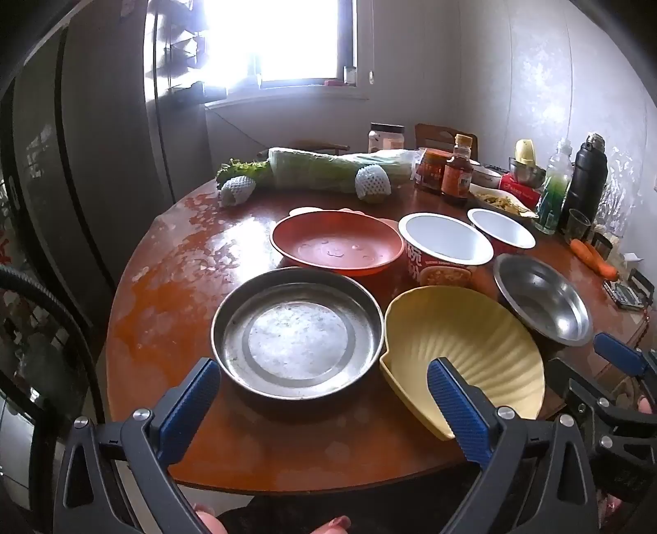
the spot at pixel <485, 219> depth value: 31.8 cm
the spot at pixel <342, 226>–the steel plate at <297, 333> distance: 18.5 cm
estimated depth of the steel plate at <297, 333>: 21.1 cm
the spot at pixel <441, 353> depth (from camera): 18.9 cm
less depth (the spot at pixel <350, 496> vs the spot at pixel <326, 284>): The spot at pixel <350, 496>
which nearer the spot at pixel <486, 275> or the spot at pixel <342, 226>: The spot at pixel <486, 275>
distance camera to the spot at pixel <449, 254>: 29.3 cm
